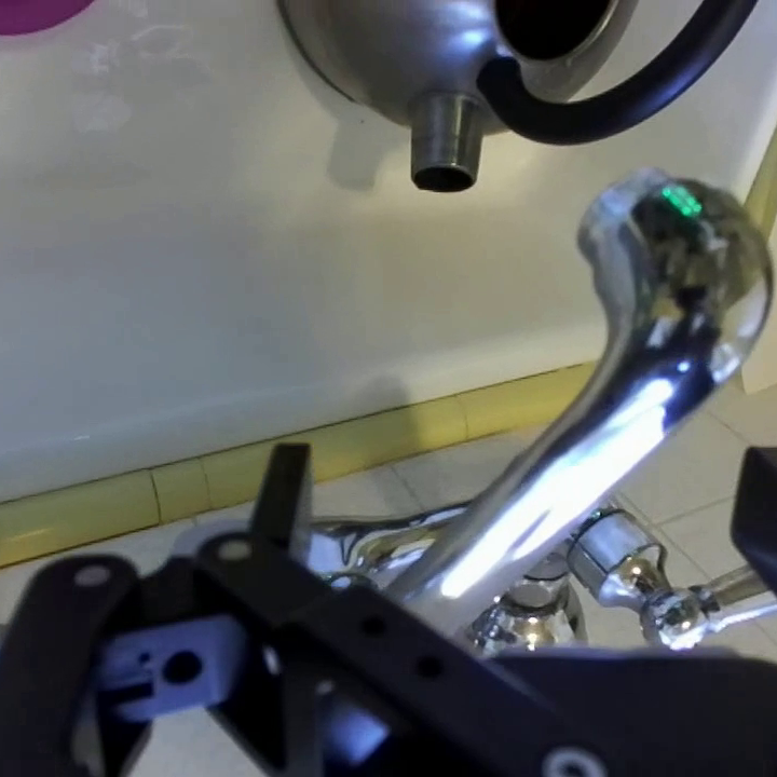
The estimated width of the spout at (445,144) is 35 mm.
